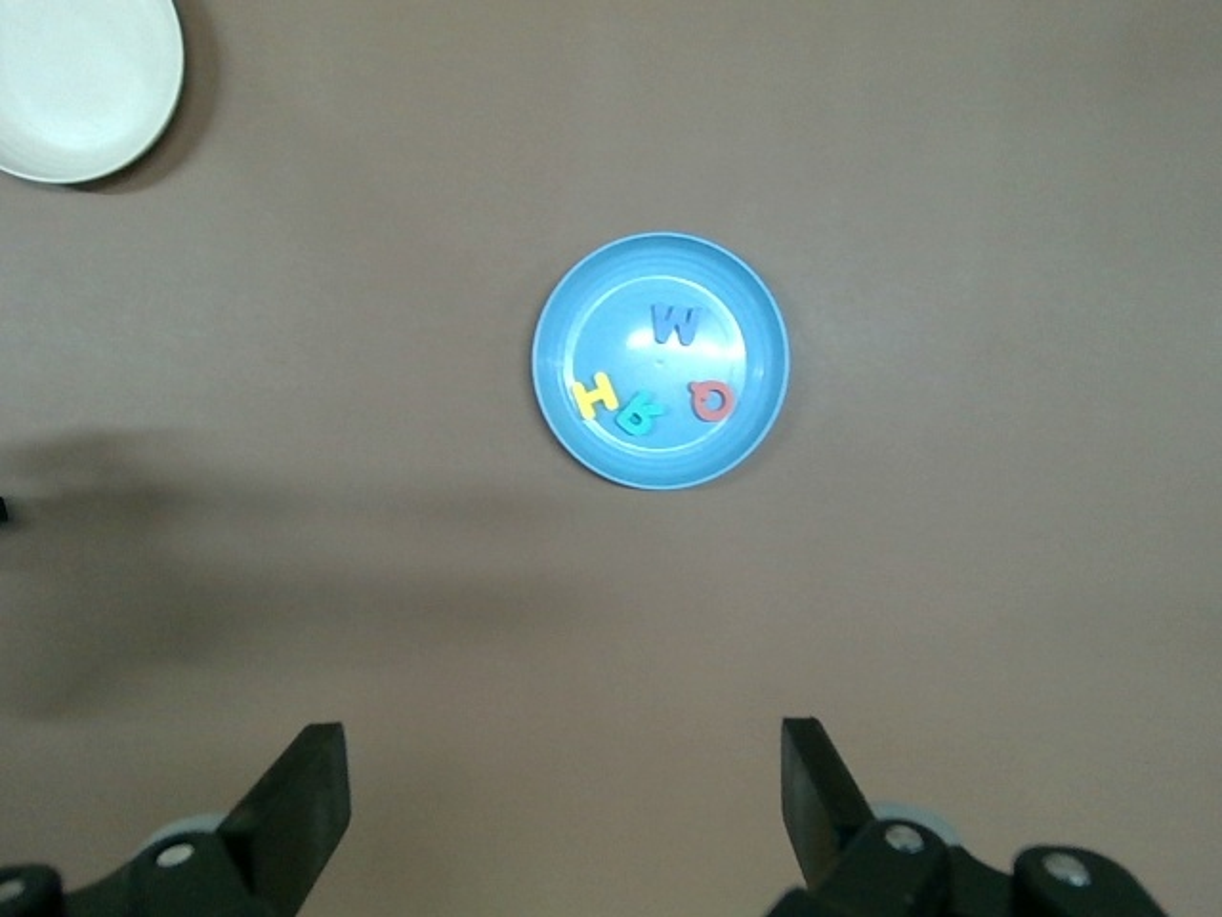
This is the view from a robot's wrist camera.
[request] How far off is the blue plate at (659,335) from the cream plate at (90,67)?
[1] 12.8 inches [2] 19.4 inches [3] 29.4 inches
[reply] [2] 19.4 inches
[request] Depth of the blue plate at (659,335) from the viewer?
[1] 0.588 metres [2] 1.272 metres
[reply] [1] 0.588 metres
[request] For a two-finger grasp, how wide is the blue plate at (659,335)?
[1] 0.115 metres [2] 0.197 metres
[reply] [2] 0.197 metres
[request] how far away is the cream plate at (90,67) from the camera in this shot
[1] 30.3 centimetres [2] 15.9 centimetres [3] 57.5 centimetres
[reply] [3] 57.5 centimetres
